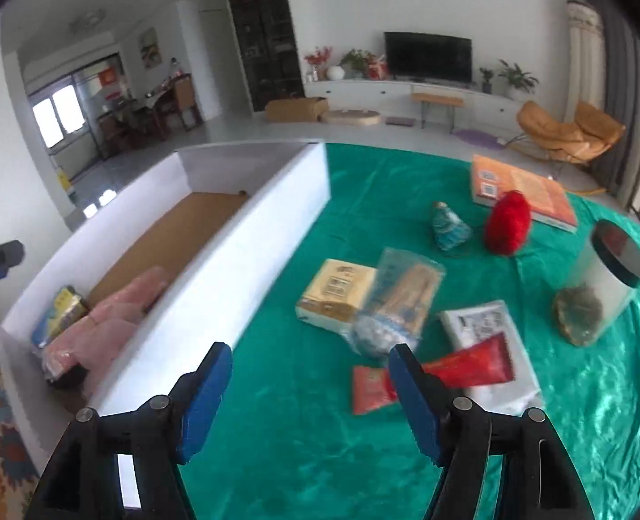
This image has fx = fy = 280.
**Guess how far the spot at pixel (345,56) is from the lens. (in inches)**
It's about 94.6 inches away.

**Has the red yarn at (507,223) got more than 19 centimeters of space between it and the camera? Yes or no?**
Yes

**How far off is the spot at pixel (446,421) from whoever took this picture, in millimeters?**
62 millimeters.

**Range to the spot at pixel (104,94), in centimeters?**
Depth: 322.3 centimeters.

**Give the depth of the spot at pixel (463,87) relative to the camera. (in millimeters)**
Depth: 2079 millimeters.

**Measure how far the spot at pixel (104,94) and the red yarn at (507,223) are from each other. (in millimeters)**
Around 5964 millimeters, point to point.

